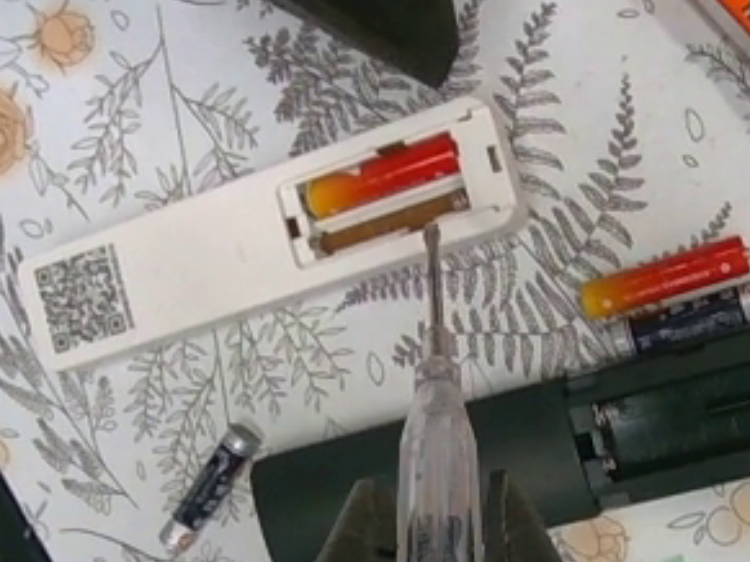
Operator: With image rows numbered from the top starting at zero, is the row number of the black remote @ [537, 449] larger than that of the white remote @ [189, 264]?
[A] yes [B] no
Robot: A
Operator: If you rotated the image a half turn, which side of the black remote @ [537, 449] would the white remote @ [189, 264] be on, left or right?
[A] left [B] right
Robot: B
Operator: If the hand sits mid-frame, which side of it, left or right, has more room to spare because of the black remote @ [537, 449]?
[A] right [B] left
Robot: B
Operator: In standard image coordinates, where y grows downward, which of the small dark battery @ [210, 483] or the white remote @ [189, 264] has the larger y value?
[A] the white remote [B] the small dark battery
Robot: B
